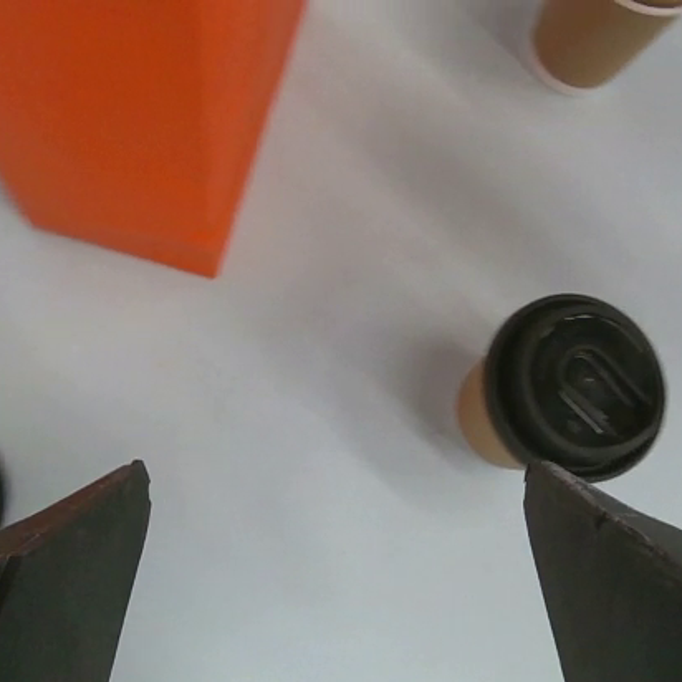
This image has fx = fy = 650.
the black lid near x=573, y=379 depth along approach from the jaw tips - 108 millimeters
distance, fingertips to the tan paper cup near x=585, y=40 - 367 millimeters
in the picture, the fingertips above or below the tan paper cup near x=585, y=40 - below
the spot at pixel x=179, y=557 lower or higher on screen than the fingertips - lower
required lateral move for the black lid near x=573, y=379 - right
